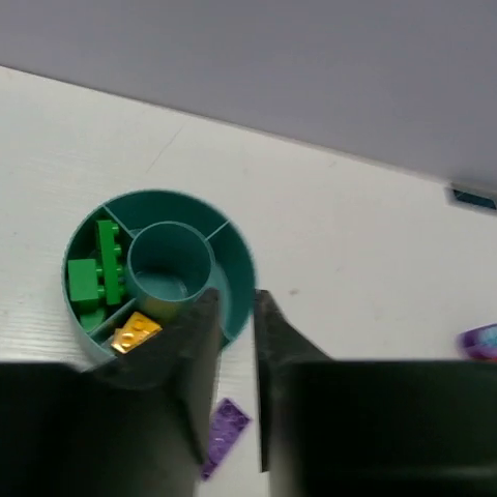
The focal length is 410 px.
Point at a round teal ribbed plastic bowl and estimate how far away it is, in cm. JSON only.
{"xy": [133, 211], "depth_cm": 34.8}
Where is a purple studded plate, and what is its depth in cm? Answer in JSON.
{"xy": [230, 421], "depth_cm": 35.9}
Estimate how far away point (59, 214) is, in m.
0.400
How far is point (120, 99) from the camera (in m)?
0.482
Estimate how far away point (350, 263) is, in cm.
50.2
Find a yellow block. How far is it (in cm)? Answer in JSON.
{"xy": [140, 326], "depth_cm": 30.3}
